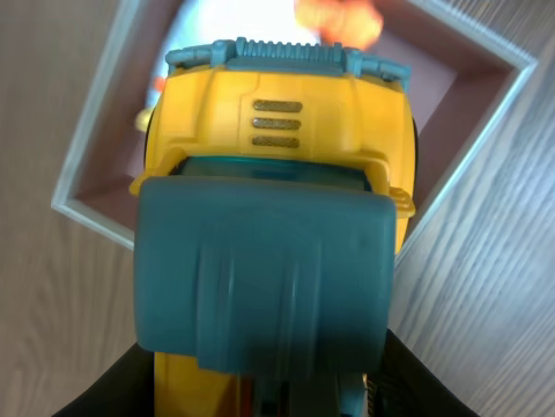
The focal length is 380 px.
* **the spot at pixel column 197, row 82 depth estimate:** 7.3 cm
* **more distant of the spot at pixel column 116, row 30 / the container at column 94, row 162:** The container at column 94, row 162
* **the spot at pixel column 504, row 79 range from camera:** 18.9 cm
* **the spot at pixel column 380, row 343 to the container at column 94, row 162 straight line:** 22.5 cm
